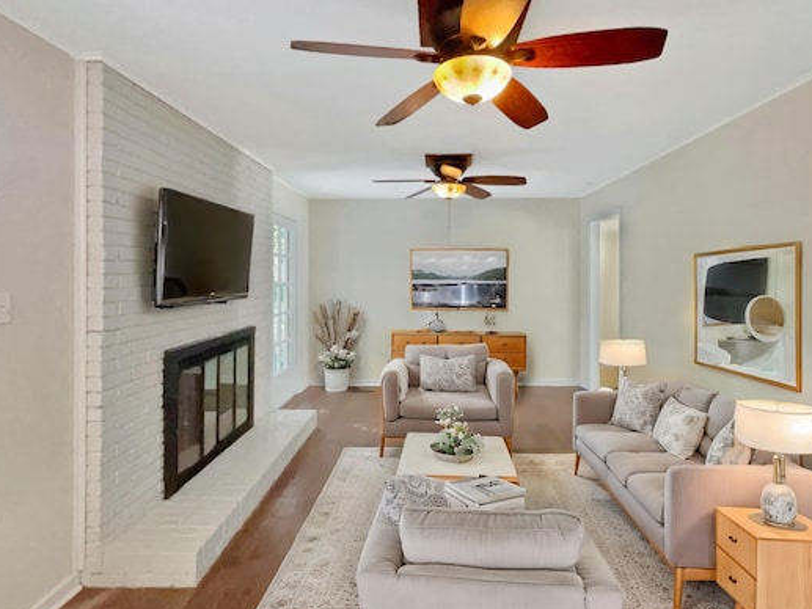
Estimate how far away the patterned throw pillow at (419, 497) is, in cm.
233.3
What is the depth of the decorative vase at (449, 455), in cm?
402.3
